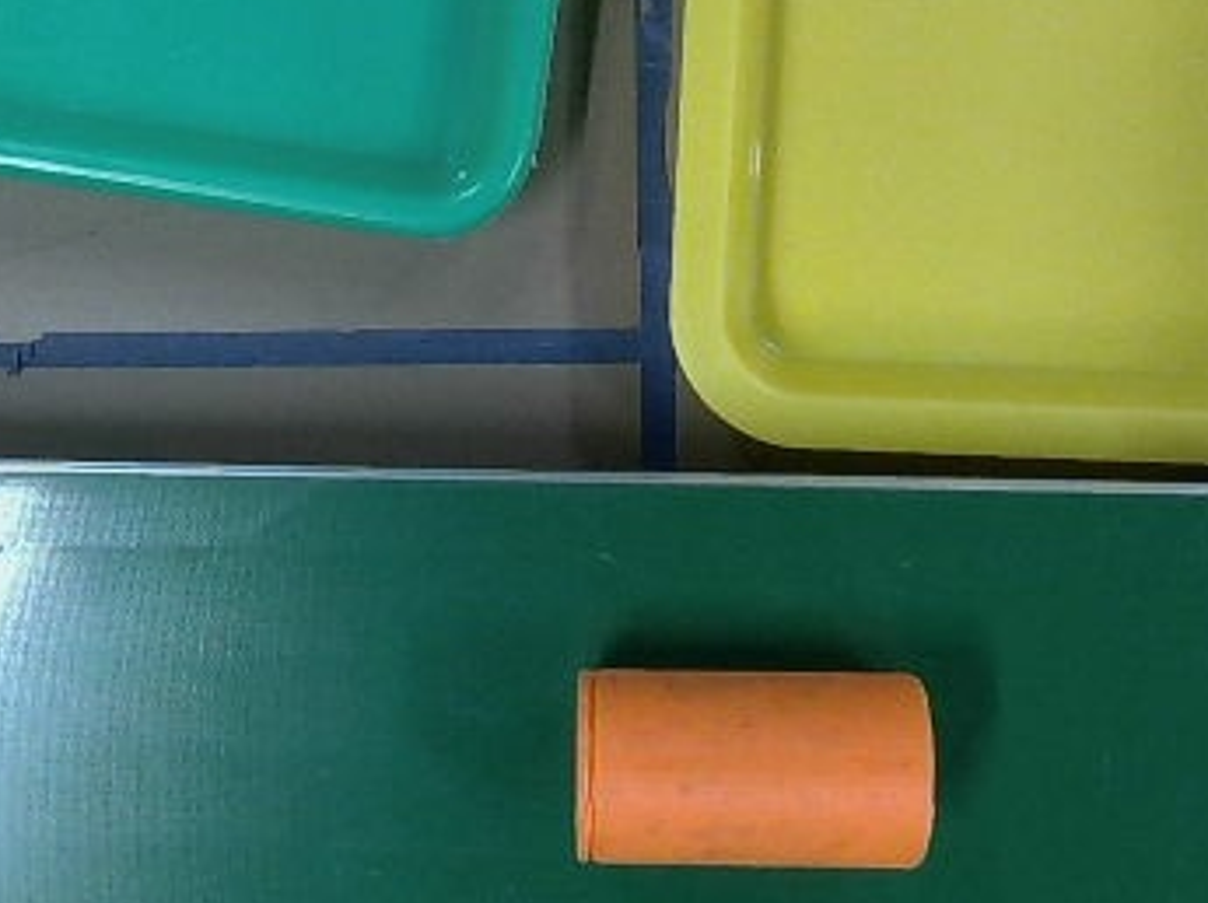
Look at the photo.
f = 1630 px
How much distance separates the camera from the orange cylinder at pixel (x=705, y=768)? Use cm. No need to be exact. 37 centimeters
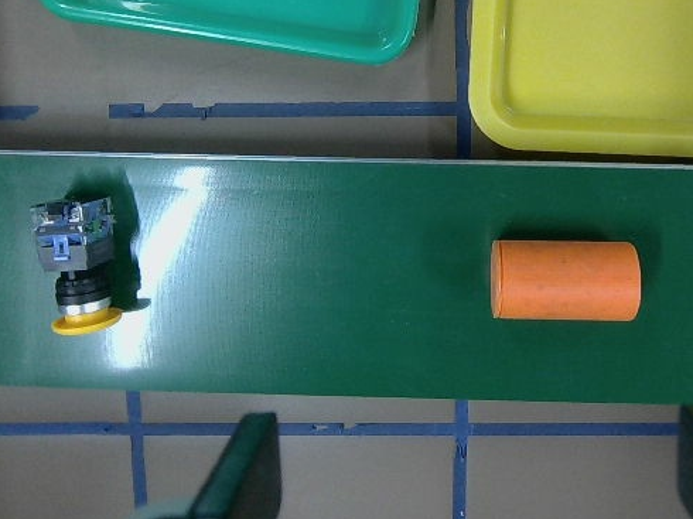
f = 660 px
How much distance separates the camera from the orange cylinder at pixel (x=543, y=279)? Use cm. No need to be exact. 37 centimeters
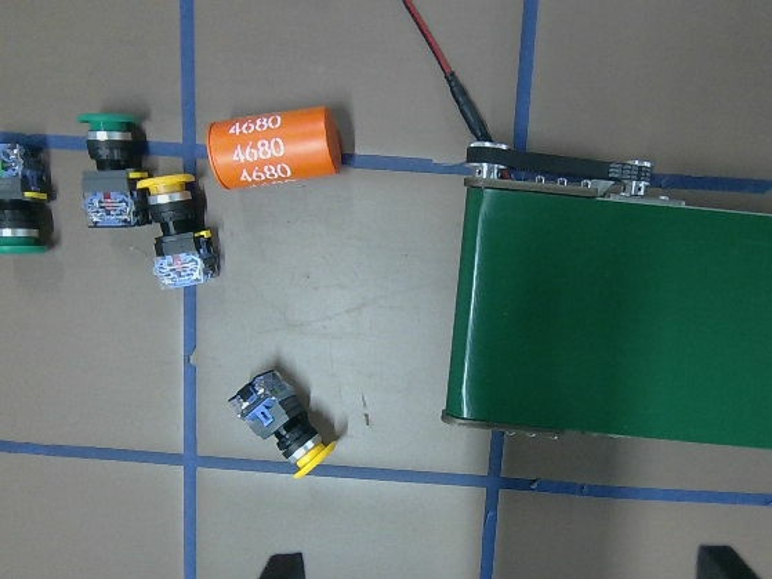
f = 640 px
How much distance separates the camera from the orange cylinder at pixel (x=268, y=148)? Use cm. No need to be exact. 42 centimeters
